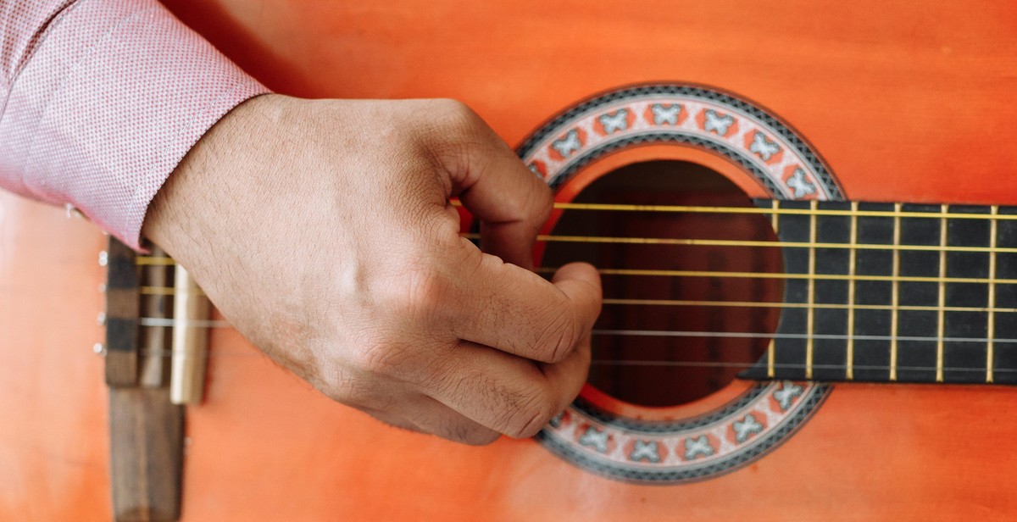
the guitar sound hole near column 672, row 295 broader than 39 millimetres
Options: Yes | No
Yes
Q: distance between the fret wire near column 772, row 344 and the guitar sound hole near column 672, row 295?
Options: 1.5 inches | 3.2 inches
1.5 inches
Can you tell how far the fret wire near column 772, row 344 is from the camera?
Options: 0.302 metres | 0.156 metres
0.302 metres
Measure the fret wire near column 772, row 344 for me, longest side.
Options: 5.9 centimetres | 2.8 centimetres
5.9 centimetres
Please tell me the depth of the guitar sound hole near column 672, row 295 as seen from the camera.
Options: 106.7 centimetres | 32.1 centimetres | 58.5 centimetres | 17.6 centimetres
32.1 centimetres
